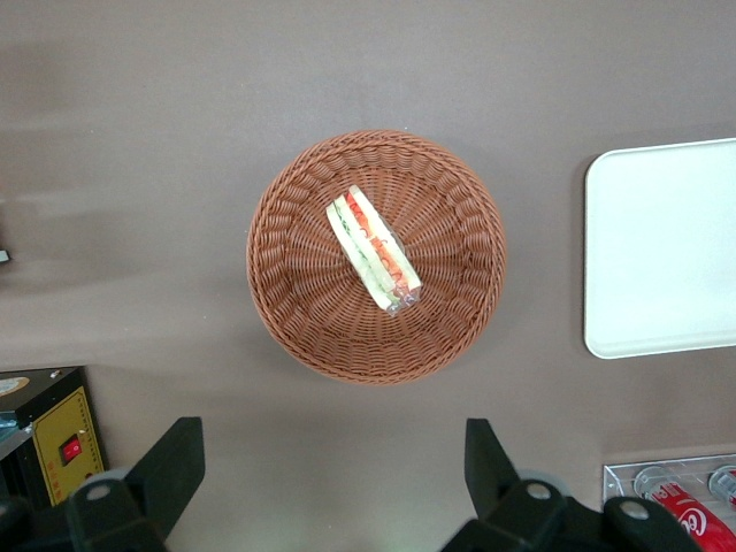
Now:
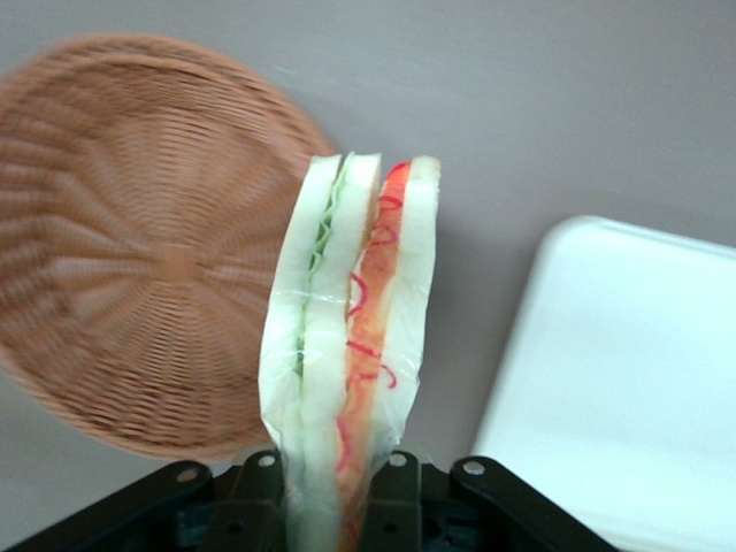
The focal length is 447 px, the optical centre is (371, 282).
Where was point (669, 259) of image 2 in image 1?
[659, 160]
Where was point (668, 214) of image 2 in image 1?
[649, 134]
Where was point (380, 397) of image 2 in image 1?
moved
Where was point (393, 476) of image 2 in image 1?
on the gripper
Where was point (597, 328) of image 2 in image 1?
[631, 215]
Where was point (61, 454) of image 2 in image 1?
[317, 419]
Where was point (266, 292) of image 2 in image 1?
[430, 260]
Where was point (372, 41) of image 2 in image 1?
[451, 96]
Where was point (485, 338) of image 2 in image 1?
[567, 245]
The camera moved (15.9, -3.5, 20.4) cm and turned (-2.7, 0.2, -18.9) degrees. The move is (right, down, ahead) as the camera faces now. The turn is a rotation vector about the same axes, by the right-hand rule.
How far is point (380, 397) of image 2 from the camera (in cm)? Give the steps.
Match in image 1: it moved, so can't triangulate
Depth ~ 12.1 cm
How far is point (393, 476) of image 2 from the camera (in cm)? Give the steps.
Match in image 1: it moves with the camera, so can't triangulate
Depth ~ 11.0 cm
